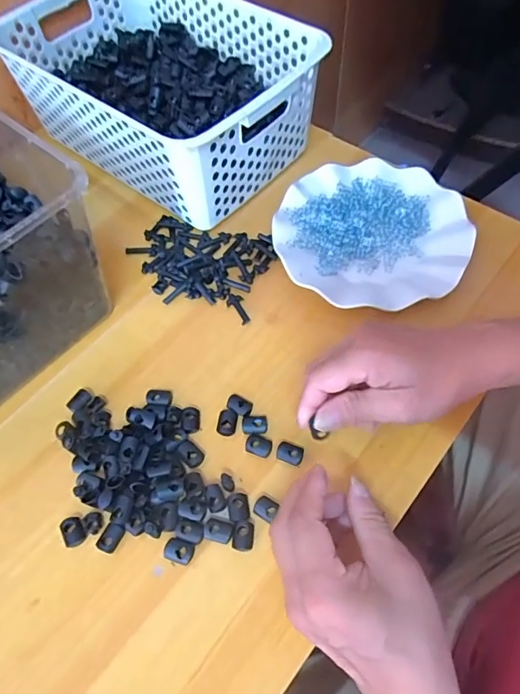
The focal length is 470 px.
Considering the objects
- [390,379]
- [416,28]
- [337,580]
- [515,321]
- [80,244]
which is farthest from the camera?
[416,28]

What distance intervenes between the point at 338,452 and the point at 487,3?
1395 mm

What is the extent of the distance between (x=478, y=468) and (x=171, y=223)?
0.402 metres

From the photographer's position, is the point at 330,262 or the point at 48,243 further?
the point at 330,262

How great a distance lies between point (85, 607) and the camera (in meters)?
0.319

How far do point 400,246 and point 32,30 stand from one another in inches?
17.78

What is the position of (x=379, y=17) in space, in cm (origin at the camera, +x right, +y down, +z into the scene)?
(32.1, -87.5, 131.9)

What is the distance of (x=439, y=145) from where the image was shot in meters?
1.370

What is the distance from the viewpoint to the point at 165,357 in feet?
1.388

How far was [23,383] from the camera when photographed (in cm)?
40.4

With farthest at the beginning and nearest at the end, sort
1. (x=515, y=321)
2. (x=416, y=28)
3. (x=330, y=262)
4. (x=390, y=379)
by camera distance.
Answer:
1. (x=416, y=28)
2. (x=330, y=262)
3. (x=515, y=321)
4. (x=390, y=379)

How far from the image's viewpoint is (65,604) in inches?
12.66

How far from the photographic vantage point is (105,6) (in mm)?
573

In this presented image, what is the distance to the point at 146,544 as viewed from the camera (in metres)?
0.336

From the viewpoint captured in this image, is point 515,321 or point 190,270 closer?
point 515,321

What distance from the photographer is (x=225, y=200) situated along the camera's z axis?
0.477 m

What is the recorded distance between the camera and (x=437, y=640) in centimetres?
24.4

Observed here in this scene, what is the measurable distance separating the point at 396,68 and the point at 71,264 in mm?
1432

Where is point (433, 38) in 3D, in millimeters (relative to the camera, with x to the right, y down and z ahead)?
(485, -858, 1371)

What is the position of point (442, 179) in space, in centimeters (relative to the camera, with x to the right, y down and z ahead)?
(47.7, -43.3, 125.4)

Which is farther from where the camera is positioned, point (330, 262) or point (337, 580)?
point (330, 262)

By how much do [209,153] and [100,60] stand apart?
0.279 m

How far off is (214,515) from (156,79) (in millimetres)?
474
